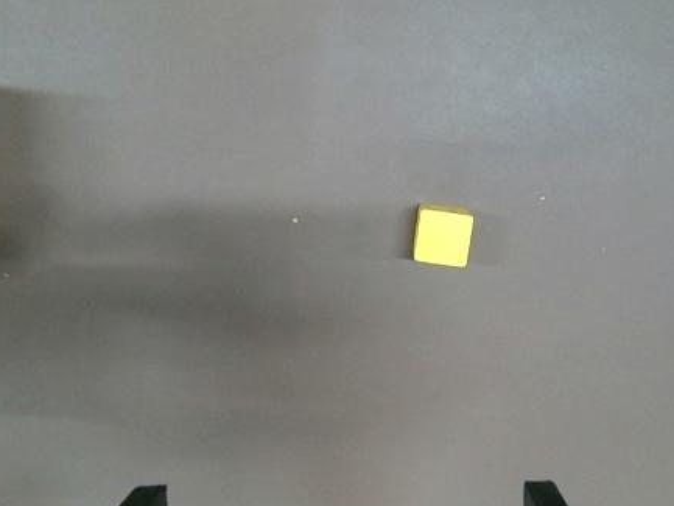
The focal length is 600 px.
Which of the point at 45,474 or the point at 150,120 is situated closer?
the point at 150,120

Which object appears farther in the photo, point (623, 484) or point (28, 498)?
point (28, 498)

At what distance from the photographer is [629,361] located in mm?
610

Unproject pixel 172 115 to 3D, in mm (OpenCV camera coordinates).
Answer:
(-161, -134, 611)

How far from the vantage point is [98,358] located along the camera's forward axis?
67.6 cm

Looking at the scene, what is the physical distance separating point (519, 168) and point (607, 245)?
12.0 cm

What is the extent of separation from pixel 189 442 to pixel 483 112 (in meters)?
0.479

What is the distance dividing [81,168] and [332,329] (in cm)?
30.2

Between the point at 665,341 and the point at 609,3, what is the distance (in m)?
0.341

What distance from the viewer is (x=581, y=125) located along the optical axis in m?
0.568

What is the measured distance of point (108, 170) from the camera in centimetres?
63.0

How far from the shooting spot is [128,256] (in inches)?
25.49

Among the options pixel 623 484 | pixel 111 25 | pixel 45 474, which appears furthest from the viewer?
pixel 45 474

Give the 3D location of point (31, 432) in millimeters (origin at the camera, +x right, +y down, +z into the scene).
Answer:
(-347, 205, 706)

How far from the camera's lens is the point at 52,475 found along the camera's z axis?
71.6 centimetres

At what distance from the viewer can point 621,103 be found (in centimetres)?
55.9

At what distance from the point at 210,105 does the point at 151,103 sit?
5.9 centimetres

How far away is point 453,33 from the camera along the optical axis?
56.5 centimetres

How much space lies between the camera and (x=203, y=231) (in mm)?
633

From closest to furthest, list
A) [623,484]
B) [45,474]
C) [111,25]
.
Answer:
[111,25]
[623,484]
[45,474]

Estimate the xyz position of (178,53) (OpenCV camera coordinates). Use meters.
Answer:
(-0.151, -0.191, 0.598)

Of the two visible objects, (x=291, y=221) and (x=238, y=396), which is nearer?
(x=291, y=221)

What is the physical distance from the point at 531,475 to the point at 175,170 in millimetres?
505
